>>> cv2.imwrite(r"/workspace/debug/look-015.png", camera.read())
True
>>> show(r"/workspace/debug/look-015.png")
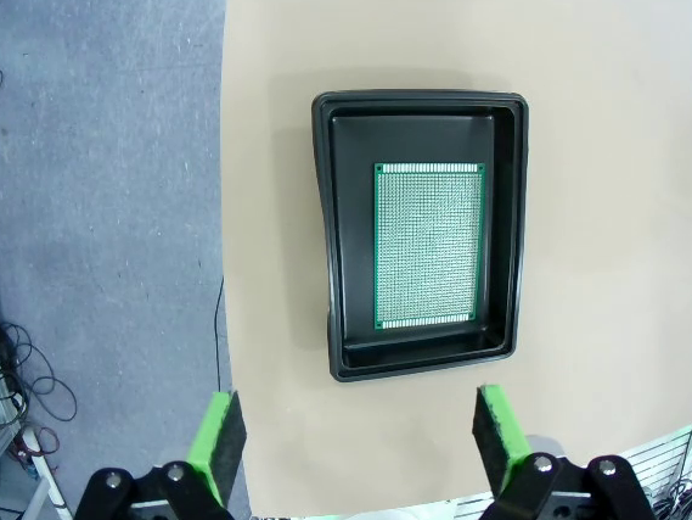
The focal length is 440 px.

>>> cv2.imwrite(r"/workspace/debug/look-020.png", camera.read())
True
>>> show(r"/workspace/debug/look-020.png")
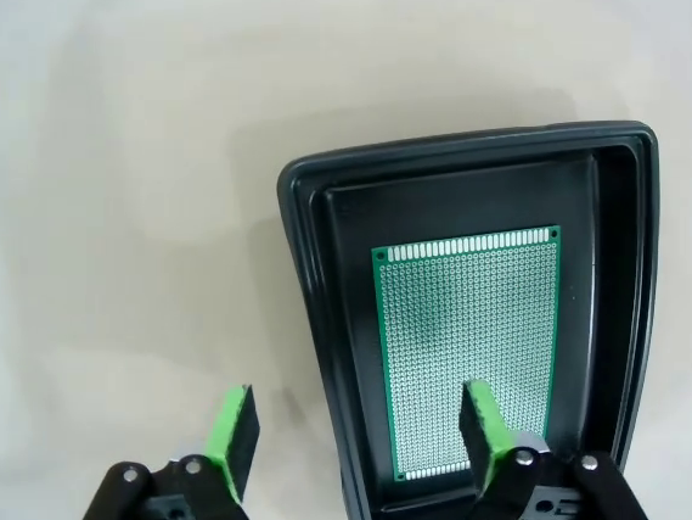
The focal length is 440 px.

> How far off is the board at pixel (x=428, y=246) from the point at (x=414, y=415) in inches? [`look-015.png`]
5.7
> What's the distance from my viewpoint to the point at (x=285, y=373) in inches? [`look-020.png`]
7.1
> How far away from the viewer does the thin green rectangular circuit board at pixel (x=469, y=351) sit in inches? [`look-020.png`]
7.2
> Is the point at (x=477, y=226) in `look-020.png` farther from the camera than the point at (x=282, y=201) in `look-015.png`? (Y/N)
N
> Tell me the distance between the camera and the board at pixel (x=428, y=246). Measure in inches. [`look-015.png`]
12.0
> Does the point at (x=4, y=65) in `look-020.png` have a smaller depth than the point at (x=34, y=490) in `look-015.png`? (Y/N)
Y
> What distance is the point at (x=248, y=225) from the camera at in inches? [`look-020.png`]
6.4
